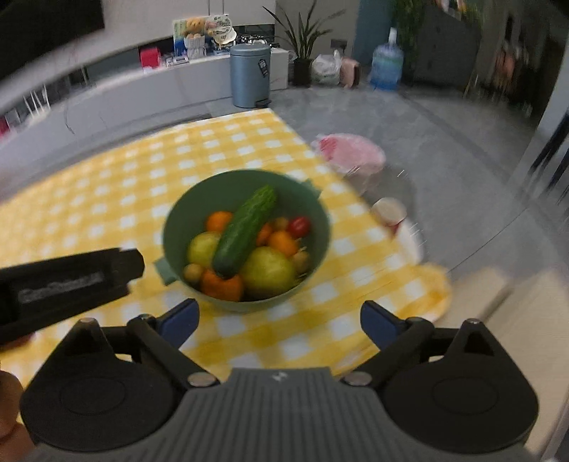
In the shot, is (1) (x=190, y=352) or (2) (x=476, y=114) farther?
(2) (x=476, y=114)

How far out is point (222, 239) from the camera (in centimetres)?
26.6

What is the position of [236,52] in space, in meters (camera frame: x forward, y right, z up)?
(1.225, -0.247, 1.058)

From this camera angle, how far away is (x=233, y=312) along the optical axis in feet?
1.009

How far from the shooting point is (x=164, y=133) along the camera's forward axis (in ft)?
1.835

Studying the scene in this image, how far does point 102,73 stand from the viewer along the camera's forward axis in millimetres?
1437

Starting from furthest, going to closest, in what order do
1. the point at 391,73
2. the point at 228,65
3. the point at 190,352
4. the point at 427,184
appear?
1. the point at 391,73
2. the point at 228,65
3. the point at 427,184
4. the point at 190,352

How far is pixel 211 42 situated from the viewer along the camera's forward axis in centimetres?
139.0

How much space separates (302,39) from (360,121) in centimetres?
77.1

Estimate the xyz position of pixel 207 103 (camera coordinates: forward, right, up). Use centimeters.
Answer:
(154.4, -47.2, 89.3)

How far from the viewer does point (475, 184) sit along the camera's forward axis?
1.161 meters

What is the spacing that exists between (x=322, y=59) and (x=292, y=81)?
304 mm

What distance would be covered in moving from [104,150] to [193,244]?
1417 mm

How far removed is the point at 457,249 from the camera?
2.896ft

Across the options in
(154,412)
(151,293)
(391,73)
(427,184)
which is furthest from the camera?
(391,73)

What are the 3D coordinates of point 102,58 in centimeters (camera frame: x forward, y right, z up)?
(119.9, -121.7, 124.7)

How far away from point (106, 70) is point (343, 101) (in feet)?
6.034

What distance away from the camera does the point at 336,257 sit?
0.361 metres

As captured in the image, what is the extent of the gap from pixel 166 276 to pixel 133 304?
11.2cm

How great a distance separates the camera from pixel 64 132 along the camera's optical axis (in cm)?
118.1

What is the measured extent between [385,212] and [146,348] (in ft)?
2.070

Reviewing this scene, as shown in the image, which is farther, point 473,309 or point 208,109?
point 208,109

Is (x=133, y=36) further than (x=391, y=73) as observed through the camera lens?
No
